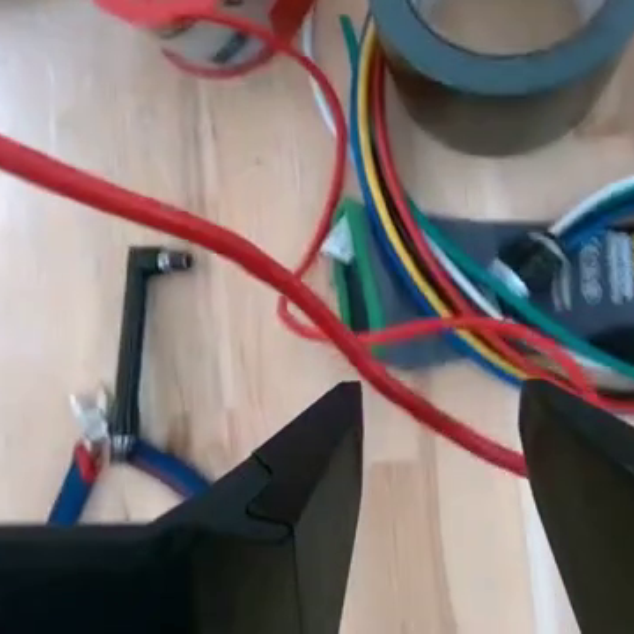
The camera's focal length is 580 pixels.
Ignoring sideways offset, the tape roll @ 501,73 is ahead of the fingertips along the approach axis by 11.8 centimeters.
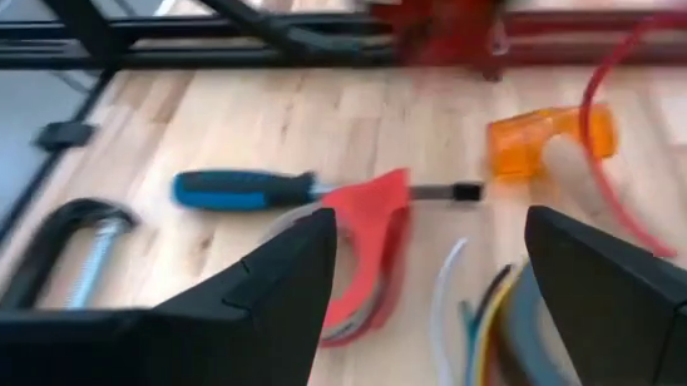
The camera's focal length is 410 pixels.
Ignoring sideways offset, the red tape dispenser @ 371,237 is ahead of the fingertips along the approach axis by 13.7 centimeters.
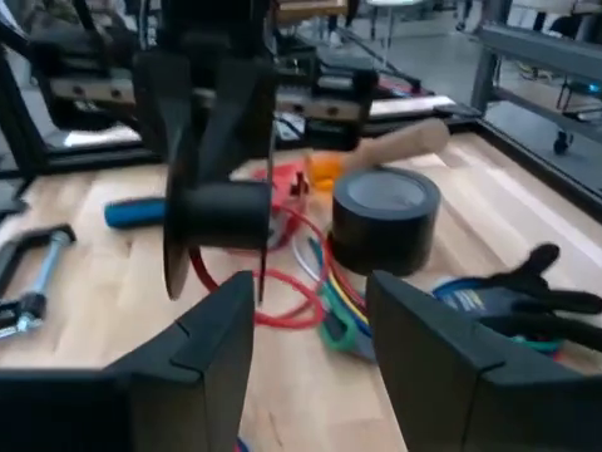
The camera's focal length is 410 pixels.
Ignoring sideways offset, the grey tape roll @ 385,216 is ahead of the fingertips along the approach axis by 25.4 centimeters.
